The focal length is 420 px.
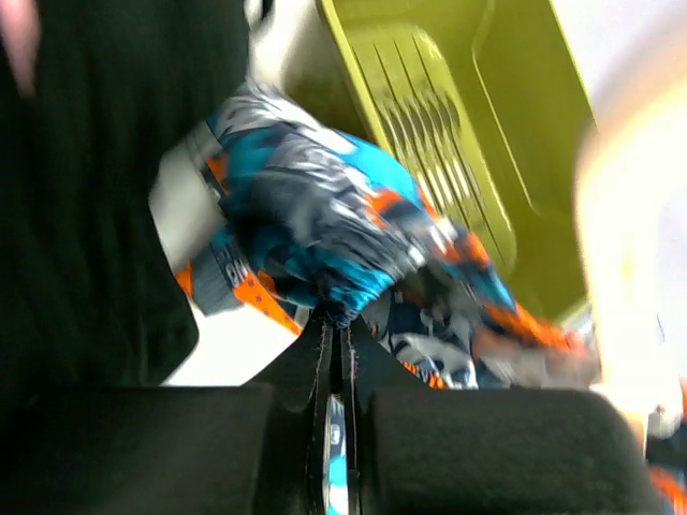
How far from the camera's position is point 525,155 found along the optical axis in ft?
1.699

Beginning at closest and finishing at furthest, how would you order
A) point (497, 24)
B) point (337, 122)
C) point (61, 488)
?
point (61, 488), point (337, 122), point (497, 24)

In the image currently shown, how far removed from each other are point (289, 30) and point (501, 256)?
0.386 meters

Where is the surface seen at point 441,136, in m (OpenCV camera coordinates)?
(0.125, -0.161, 0.540)

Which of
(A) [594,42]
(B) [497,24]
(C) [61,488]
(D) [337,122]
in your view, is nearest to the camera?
(C) [61,488]

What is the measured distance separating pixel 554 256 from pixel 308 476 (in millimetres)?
512

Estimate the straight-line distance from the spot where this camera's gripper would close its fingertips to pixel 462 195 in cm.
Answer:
43.6

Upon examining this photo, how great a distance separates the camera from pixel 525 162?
52.2cm

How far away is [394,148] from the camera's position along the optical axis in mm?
507

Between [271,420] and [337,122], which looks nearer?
[271,420]

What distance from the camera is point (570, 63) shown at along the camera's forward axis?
17.15 inches

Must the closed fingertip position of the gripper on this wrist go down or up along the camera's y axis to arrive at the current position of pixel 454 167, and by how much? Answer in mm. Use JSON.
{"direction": "up", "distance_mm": 141}

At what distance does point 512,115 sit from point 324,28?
29.1 cm

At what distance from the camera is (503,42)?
485 mm

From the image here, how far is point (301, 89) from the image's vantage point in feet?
1.349

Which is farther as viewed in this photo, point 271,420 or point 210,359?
point 210,359

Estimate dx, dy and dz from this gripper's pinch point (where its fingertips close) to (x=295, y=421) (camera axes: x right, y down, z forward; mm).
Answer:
(-3, -2, -104)

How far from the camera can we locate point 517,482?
0.029 m

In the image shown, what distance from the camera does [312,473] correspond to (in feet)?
0.198

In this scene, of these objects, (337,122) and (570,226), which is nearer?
(337,122)

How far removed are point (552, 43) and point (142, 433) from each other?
0.534 m

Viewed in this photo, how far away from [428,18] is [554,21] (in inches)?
5.89

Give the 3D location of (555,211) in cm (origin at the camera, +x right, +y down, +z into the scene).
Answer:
(25.8, -6.1, 51.1)

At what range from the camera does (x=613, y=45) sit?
0.525 meters

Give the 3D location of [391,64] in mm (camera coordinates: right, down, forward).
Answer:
(57, -243, 515)

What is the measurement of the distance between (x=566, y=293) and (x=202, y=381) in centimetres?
37.5

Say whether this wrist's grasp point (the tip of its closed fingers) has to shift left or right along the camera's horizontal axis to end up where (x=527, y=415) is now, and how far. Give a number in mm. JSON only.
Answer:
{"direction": "right", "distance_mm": 16}
